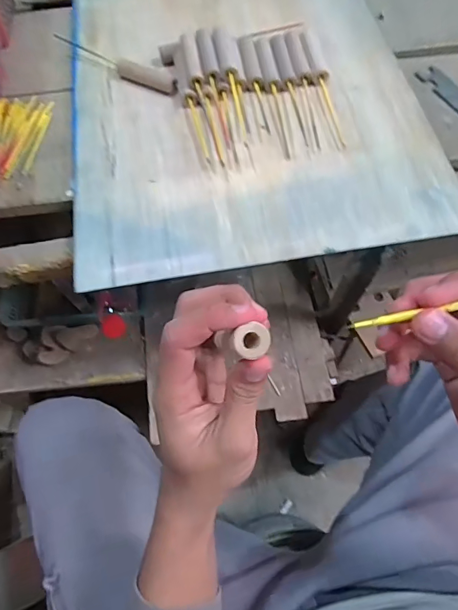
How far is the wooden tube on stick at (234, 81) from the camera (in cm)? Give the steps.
Opposite edges: (217, 28), (249, 149)
Real span ≈ 14.2 cm
Apparent span = √((249 - 217)² + (149 - 28)²) = 125 px
Focal length ≈ 400 px
Depth = focal length × real span / apparent span = 400 × 14.2 / 125 = 45.4 cm
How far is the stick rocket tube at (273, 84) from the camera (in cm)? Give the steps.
Opposite edges: (256, 39), (290, 157)
Real span ≈ 14.1 cm
Apparent span = √((290 - 256)² + (157 - 39)²) = 123 px
Depth = focal length × real span / apparent span = 400 × 14.1 / 123 = 45.9 cm
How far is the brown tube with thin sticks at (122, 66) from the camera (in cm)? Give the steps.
Opposite edges: (54, 37), (176, 82)
Real span ≈ 16.0 cm
Apparent span = √((176 - 54)² + (82 - 37)²) = 130 px
Depth = focal length × real span / apparent span = 400 × 16.0 / 130 = 49.2 cm
